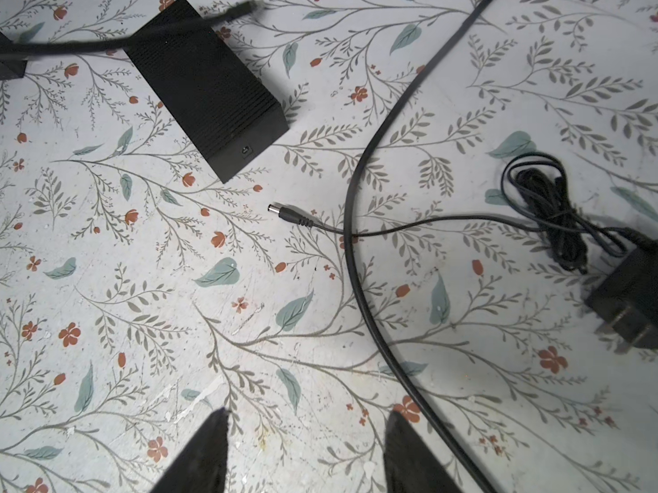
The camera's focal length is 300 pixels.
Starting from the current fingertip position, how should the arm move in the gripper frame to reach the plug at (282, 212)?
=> left by 0.015 m, up by 0.017 m, forward by 0.144 m
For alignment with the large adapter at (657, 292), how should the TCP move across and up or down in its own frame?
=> right by 0.186 m, up by 0.001 m
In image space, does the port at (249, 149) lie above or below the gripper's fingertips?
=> above
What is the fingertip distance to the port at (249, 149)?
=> about 0.186 m
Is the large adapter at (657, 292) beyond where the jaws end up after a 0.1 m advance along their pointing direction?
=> no
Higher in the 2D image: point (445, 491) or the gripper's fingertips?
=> the gripper's fingertips
